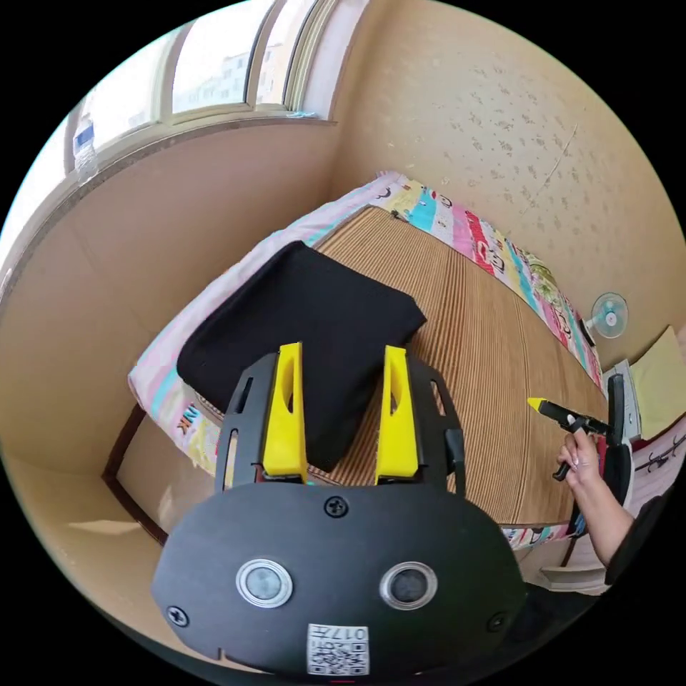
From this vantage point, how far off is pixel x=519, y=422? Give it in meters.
0.369 m.
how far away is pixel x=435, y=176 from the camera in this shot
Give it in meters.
0.997 m.
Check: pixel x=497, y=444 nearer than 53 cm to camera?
Yep.
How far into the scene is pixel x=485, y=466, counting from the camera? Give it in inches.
11.7 in.
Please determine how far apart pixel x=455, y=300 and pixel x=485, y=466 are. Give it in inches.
16.9 in.
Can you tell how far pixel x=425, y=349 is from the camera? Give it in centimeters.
40.7 cm.
